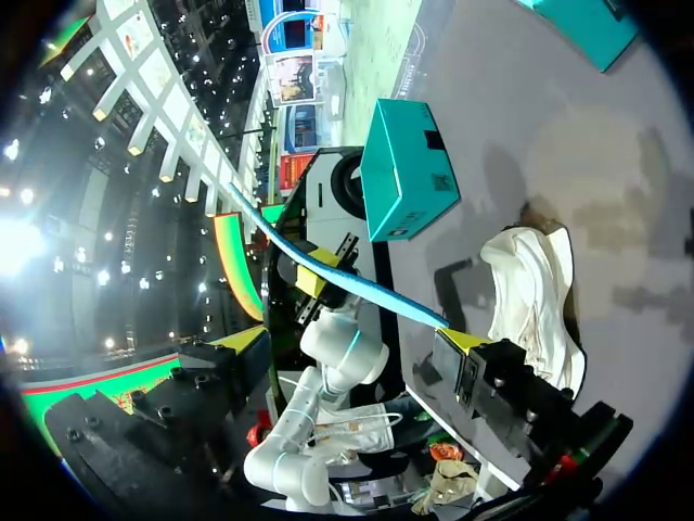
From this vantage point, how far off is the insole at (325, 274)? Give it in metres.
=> 0.190 m
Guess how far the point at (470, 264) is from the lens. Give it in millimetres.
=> 442 mm
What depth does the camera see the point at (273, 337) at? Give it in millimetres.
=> 2647 mm
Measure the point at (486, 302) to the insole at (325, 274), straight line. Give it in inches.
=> 13.9 in
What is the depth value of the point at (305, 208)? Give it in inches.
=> 112.2 in
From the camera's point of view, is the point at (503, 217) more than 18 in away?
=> no
